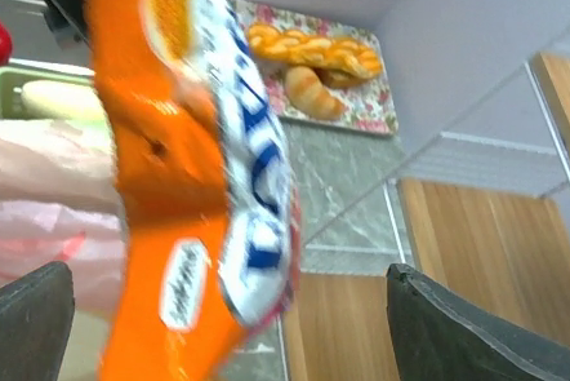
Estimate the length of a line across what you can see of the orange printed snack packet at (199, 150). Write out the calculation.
Real span ~ 4.6 cm
Endpoints: (116, 154), (286, 147)
Apparent span = sqrt((286 - 116)**2 + (154 - 147)**2) = 170 px
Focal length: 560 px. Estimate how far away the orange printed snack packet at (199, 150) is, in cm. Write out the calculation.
Depth = focal length * real span / apparent span = 560 * 4.6 / 170 = 15.2 cm
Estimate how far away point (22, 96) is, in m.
0.583
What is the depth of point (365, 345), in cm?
68.6
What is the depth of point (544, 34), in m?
0.652
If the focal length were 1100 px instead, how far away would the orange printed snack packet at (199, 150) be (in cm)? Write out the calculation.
Depth = focal length * real span / apparent span = 1100 * 4.6 / 170 = 29.8 cm
